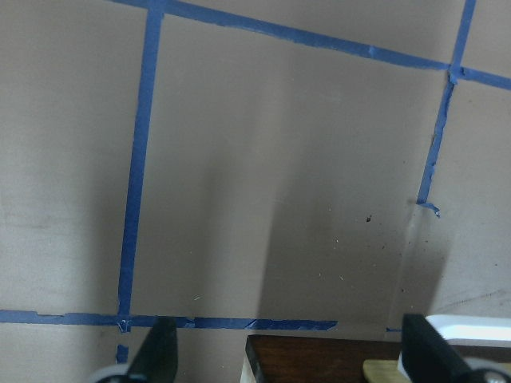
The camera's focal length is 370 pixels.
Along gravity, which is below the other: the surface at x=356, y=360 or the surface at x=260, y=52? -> surface at x=260, y=52
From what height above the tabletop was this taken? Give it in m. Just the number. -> 0.285
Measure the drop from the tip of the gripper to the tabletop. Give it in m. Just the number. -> 0.146
